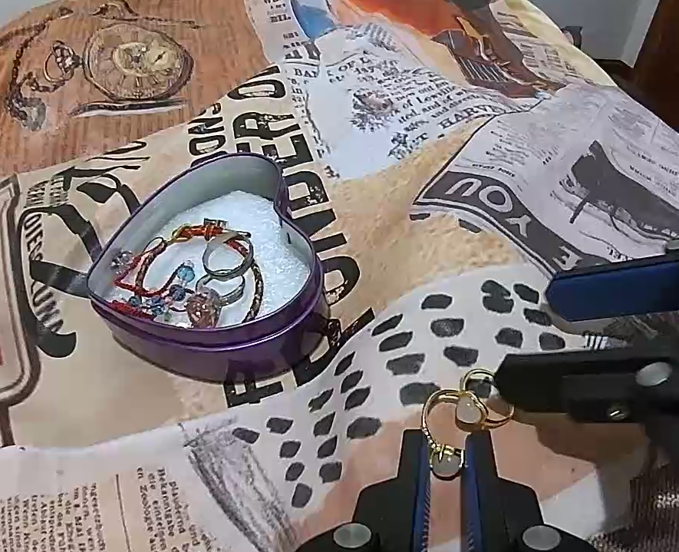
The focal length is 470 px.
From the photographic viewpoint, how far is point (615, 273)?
0.130 m

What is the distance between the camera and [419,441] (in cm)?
11.1

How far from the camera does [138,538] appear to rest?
0.134 metres

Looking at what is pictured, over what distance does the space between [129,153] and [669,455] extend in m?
0.375

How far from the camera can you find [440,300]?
0.523ft

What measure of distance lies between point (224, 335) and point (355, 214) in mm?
104

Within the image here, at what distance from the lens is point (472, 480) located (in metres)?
0.095

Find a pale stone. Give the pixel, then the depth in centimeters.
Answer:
[446, 459], 11.6 centimeters

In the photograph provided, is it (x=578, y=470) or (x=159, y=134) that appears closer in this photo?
(x=578, y=470)

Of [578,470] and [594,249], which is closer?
[578,470]

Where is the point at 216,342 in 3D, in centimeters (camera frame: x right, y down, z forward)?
(-4.5, 2.3, 16.4)

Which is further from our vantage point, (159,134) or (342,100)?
(159,134)

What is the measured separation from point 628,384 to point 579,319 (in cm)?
5.8

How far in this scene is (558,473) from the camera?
110 millimetres

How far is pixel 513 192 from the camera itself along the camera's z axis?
201 mm

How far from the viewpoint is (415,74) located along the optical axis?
1.061ft

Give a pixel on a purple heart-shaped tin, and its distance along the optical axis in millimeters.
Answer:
[204, 286], 185 millimeters

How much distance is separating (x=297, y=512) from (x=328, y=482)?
0.016 meters

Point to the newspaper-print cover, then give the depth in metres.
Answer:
(373, 87), 0.325 metres

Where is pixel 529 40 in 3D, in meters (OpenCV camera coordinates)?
(0.228, -0.318, 0.529)
